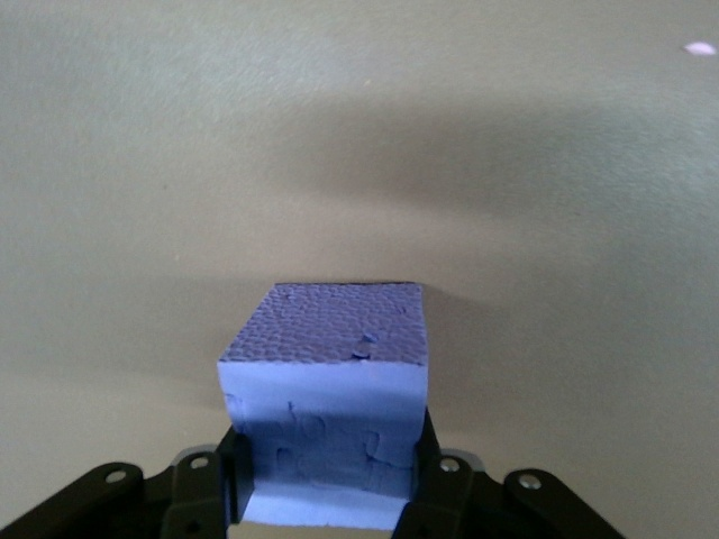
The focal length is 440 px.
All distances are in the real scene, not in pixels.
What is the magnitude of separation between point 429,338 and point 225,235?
0.094 m

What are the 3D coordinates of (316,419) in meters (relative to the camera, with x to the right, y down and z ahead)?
(-0.014, 0.042, 0.127)

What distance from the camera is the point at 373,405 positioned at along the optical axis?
0.408ft

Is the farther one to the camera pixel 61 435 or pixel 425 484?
pixel 61 435

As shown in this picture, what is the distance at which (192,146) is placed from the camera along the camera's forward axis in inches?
6.34

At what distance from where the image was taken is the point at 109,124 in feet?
0.523

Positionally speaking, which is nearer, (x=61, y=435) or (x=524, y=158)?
(x=524, y=158)

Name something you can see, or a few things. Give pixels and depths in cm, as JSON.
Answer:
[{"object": "blue-purple block", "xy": [328, 387], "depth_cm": 12.3}]

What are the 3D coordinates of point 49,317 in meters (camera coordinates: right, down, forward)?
(-0.136, 0.019, 0.188)

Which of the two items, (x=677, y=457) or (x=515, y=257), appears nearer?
(x=515, y=257)

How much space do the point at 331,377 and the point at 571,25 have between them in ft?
0.452

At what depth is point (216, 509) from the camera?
0.089m

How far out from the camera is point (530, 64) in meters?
0.148

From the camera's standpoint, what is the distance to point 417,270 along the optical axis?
0.570 ft

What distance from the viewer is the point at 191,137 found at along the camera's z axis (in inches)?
6.30

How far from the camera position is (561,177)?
6.29 inches

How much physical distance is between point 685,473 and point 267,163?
9.18 inches

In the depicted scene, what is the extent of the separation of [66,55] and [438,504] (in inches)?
7.27
